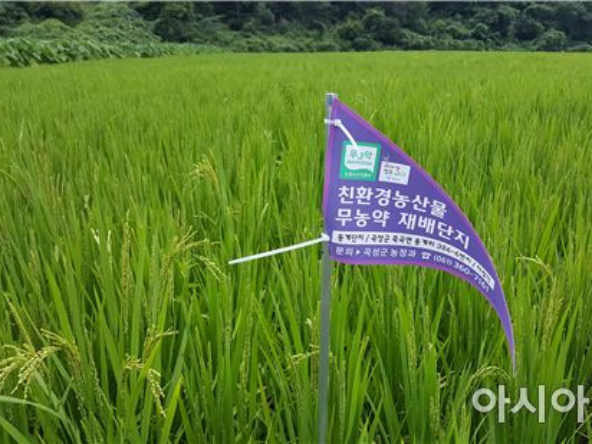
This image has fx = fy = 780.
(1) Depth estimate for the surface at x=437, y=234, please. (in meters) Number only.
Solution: 1.145
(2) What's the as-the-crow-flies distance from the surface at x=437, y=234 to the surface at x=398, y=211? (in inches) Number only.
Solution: 2.9
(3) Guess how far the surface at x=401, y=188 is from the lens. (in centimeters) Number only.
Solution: 110.9
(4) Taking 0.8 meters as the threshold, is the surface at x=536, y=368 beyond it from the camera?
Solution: yes
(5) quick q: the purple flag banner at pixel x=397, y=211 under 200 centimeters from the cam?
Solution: yes
